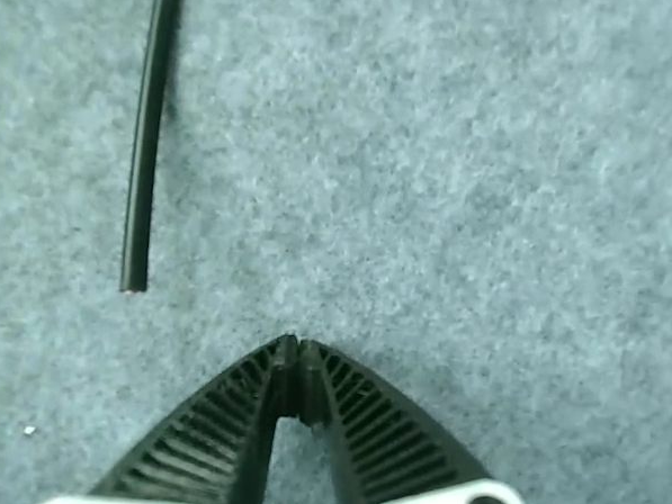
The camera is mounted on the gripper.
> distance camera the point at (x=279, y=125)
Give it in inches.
5.1 inches
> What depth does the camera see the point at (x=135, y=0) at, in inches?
5.1 inches
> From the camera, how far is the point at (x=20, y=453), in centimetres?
13.0 centimetres
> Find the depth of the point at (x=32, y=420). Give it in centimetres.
13.0 centimetres
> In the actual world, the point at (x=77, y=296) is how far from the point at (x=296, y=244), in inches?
2.2 inches
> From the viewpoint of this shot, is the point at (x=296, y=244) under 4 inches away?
Nope
